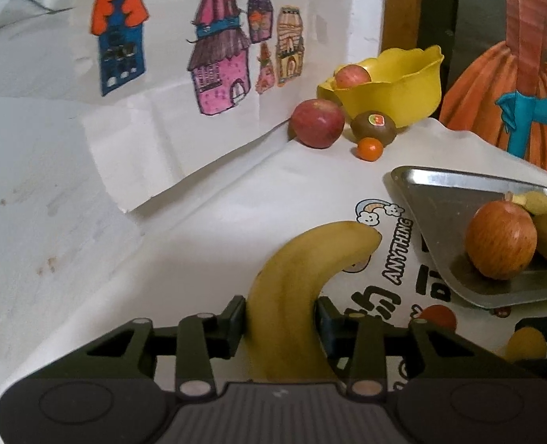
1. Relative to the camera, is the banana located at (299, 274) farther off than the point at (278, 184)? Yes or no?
no
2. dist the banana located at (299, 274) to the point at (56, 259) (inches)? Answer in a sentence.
The estimated distance from the point at (56, 259) to the banana located at (299, 274) is 5.8 inches.
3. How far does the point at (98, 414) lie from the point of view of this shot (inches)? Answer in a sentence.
By my estimate, the point at (98, 414) is 1.7 inches from the camera.
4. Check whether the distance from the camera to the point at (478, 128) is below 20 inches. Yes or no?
no
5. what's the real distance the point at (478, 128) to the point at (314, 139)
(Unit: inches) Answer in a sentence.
The straight-line distance between the point at (478, 128) and the point at (314, 139) is 26.1 inches.
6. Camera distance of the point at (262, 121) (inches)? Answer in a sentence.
The scene depth at the point at (262, 121) is 12.1 inches.
